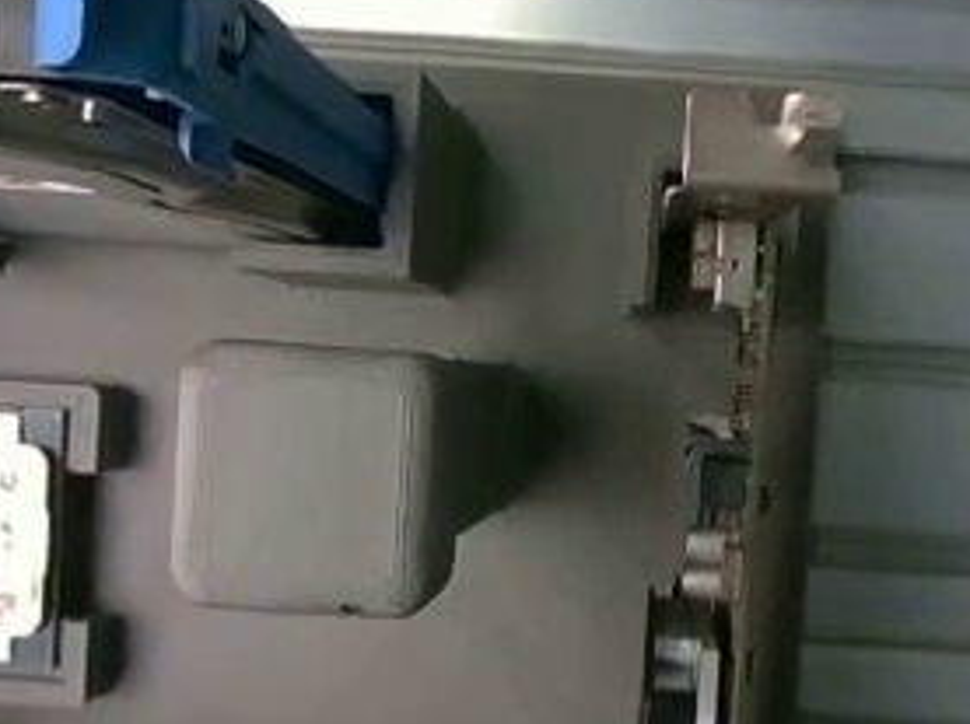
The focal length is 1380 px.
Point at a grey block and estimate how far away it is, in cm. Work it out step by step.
Position in the image: (334, 466)
Edge pixels: (344, 612), (360, 350)
Size in the image = sqrt((360 - 344)^2 + (612 - 350)^2) = 262 px
Real size: about 2.8 cm
Depth = focal length * real size / size in the image = 1380 * 2.8 / 262 = 14.7 cm
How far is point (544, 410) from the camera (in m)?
0.288
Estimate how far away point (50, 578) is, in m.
0.273
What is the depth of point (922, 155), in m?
0.290
